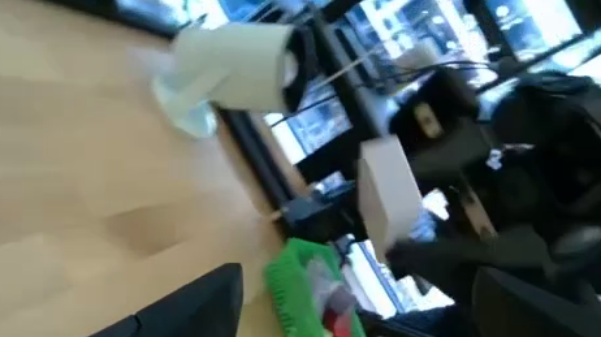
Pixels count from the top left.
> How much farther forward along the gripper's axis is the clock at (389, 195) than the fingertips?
Counting only the direction the gripper points, the clock at (389, 195) is ahead of the jaw tips by 6.5cm.
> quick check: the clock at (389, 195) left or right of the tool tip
To bring the tool in line with the clock at (389, 195), nudge it right.
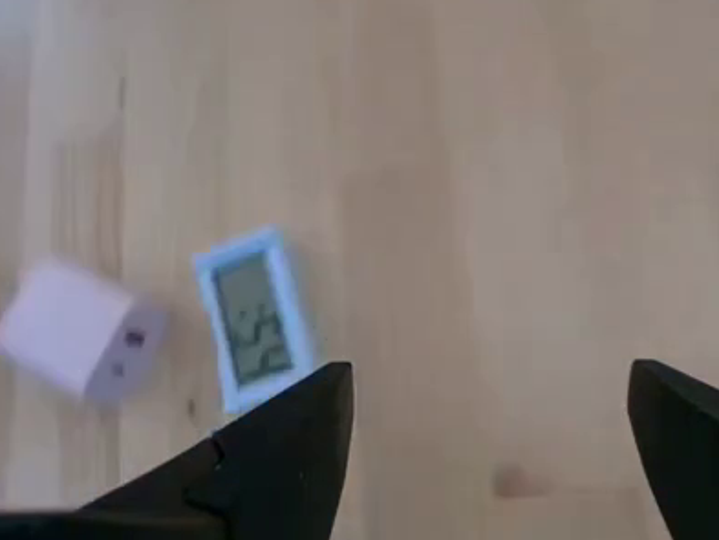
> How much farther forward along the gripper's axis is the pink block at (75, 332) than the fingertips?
Counting only the direction the gripper points, the pink block at (75, 332) is ahead of the jaw tips by 9.6cm.
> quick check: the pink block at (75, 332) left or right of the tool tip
To bring the tool in line with the pink block at (75, 332), nudge it left.
